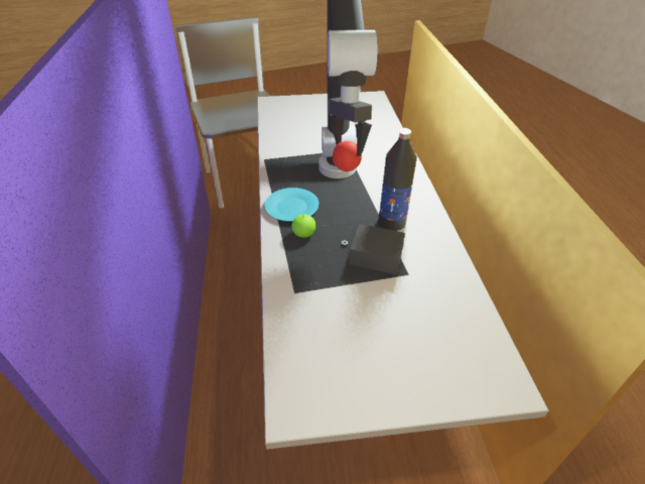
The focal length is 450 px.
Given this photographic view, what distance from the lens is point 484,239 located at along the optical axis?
1.424 metres

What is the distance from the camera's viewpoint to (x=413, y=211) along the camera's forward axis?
1.435 metres

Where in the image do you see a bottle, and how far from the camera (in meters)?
[397, 183], 1.245 meters

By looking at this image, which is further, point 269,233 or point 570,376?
point 269,233

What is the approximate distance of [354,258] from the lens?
4.044 ft

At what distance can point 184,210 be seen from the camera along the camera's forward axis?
1.806 metres

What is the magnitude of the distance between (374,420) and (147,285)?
71.8cm

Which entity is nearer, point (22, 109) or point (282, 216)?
point (22, 109)

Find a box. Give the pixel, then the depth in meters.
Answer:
(377,248), 1.216 meters

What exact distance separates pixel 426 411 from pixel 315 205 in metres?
0.726

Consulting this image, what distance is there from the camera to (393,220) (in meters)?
1.335

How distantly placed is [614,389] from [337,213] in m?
0.848

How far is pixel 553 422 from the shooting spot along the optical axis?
3.664 ft

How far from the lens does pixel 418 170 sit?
1.608 meters

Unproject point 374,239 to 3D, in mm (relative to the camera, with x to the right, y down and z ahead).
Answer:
(144, -7, 1244)

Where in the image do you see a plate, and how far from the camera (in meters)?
(291, 204), 1.452 meters

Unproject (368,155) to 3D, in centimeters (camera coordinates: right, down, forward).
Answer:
(17.2, -32.4, 168.2)

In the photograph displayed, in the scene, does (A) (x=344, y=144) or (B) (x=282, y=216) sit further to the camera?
(B) (x=282, y=216)

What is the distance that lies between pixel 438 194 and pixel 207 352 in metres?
1.131

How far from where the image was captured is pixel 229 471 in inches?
57.82
